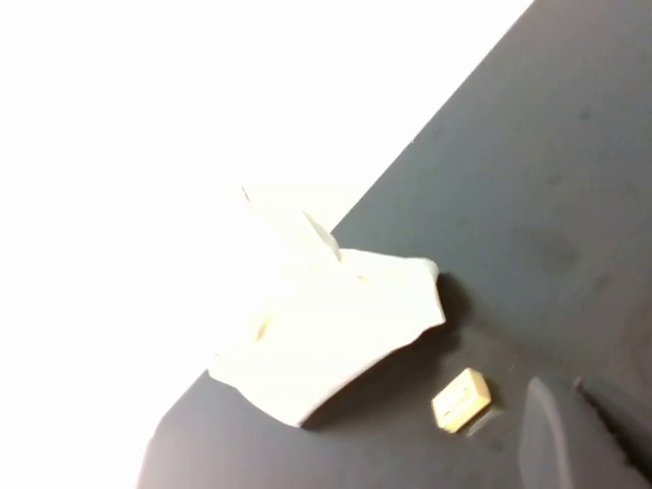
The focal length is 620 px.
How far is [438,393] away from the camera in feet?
1.382

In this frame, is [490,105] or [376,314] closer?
[376,314]

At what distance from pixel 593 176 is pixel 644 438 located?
33.4 centimetres

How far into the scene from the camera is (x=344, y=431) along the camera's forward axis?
0.494m

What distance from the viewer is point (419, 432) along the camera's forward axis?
0.420 meters

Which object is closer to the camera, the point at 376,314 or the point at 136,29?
the point at 376,314

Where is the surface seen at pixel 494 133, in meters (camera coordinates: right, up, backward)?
(0.140, 0.102, -0.509)

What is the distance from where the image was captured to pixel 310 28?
581mm

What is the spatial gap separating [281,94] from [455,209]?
22.6 centimetres

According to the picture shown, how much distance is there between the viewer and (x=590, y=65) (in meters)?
0.446

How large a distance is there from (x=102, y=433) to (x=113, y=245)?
37.6 cm

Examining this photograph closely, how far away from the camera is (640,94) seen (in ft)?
1.284

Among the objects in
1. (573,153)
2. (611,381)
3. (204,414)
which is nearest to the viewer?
(611,381)

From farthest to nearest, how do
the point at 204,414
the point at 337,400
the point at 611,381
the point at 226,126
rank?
the point at 204,414
the point at 226,126
the point at 337,400
the point at 611,381

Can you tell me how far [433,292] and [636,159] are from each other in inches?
6.15

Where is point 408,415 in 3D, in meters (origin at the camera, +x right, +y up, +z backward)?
(0.059, -0.111, -0.438)

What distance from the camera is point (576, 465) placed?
86 millimetres

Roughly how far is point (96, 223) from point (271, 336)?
1.077 ft

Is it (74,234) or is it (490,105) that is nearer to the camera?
(490,105)

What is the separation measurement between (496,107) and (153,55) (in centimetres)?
32.3

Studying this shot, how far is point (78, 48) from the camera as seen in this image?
23.15 inches

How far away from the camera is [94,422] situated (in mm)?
941

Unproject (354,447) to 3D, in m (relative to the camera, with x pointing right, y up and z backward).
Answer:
(0.023, -0.145, -0.474)
